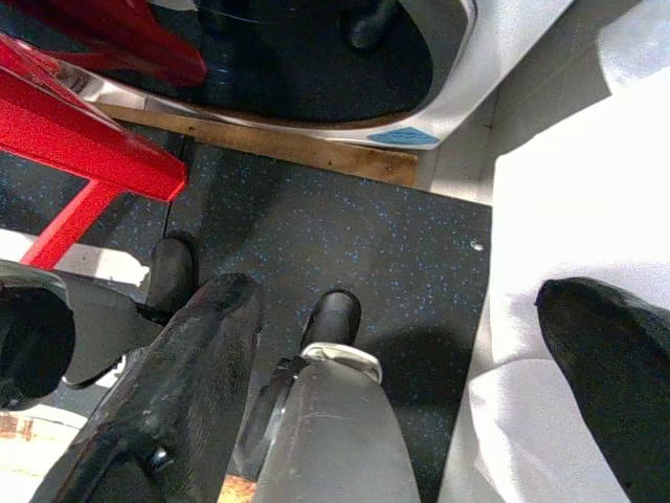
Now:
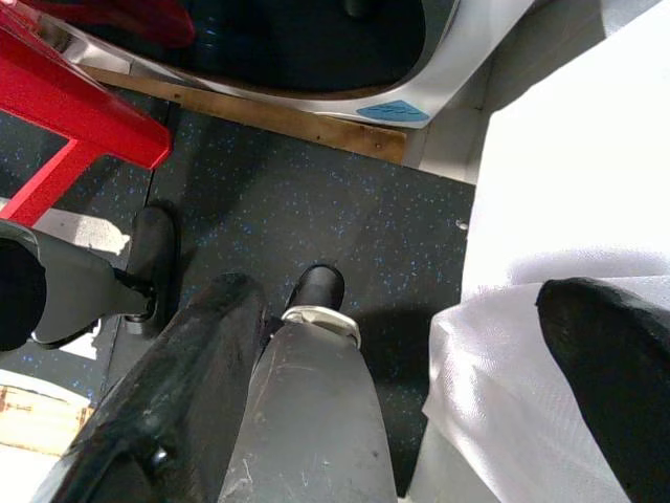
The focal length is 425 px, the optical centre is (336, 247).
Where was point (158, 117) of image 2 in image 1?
[173, 151]
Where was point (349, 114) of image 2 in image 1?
[359, 140]
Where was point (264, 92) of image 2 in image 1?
[275, 123]
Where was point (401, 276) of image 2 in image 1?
[417, 298]
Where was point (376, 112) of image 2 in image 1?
[386, 138]
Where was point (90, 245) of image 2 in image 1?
[111, 278]
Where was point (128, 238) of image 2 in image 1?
[147, 270]
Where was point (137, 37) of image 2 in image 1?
[153, 77]
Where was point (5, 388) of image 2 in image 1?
[32, 419]
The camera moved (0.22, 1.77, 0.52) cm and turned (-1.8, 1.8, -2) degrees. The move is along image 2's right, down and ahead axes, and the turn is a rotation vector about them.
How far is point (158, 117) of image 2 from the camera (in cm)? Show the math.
Match in image 1: (173, 151)
Lens distortion: small
With the camera's turn undone = (173, 151) rotated by (1.8, -1.8, 2) degrees = (160, 130)
Parallax in y = 130 - 117 = 13 px
Pixels from centre = 130 - 247 = -117 px
Depth = (focal length * move down - pixels from centre * move ahead) / parallax = (425 * 1.77 - (-117) * 0.52) / 13 = (752.25 - (-60.84)) / 13 = 813.09 / 13 = 62.5 cm
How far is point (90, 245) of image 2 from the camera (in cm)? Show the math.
Match in image 1: (111, 278)
Lens distortion: small
With the camera's turn undone = (111, 278) rotated by (1.8, -1.8, 2) degrees = (93, 257)
Parallax in y = 257 - 245 = 12 px
Pixels from centre = 257 - 247 = 10 px
Depth = (focal length * move down - pixels from centre * move ahead) / parallax = (425 * 1.77 - 10 * 0.52) / 12 = (752.25 - 5.2) / 12 = 747.05 / 12 = 62.3 cm
